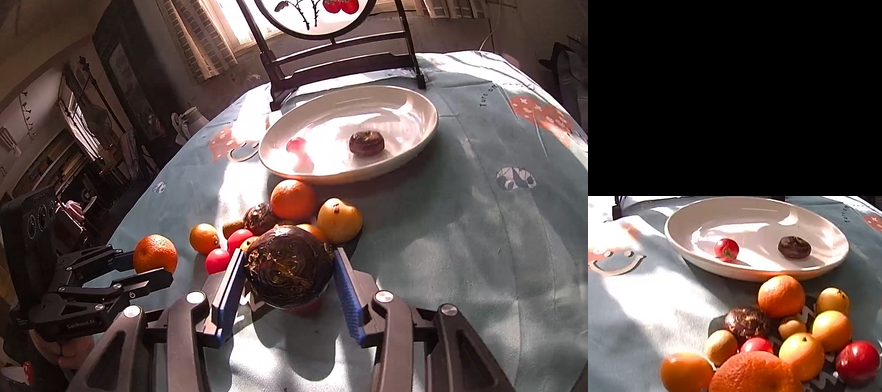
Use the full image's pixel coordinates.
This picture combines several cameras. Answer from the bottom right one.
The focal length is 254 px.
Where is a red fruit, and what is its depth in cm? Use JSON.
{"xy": [726, 248], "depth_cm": 27.6}
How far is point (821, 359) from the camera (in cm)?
19.5
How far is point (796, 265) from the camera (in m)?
0.313
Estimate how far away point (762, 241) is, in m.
0.353
